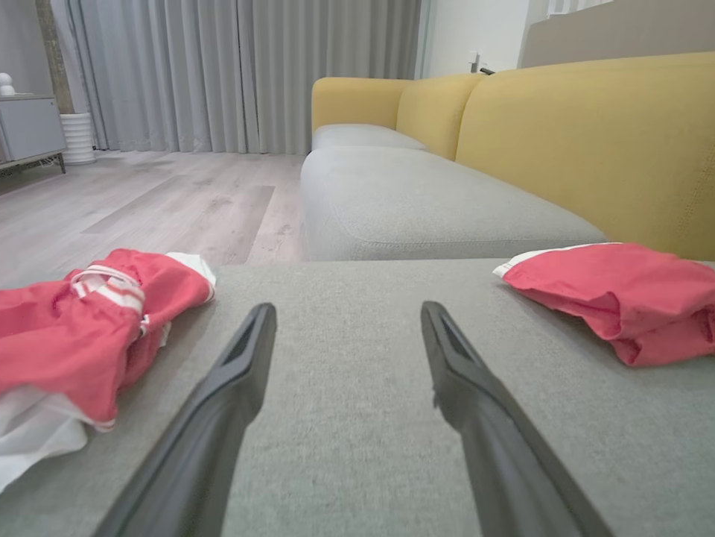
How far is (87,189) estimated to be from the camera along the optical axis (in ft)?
6.626

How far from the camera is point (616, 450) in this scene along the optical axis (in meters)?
0.201

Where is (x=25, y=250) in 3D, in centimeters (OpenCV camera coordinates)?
(-121.0, -6.6, 125.9)

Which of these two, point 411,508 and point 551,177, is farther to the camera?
point 551,177

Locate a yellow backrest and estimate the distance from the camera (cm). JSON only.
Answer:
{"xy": [652, 134], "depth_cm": 69.6}

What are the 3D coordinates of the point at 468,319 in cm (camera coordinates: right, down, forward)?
(9.3, 4.3, 31.0)

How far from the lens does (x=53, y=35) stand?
2.365m

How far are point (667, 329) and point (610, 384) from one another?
64 millimetres

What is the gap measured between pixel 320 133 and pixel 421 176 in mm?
1447

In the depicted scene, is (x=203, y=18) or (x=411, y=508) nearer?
(x=411, y=508)

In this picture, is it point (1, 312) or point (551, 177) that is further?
point (551, 177)

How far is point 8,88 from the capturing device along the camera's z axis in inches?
80.88

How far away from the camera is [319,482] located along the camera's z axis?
0.176 m

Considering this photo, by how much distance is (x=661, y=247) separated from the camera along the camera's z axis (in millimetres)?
679

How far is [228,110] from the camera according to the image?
10.728ft

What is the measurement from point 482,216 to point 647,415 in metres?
0.525

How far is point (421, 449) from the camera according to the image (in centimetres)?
19.5

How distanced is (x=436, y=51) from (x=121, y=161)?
2571 millimetres
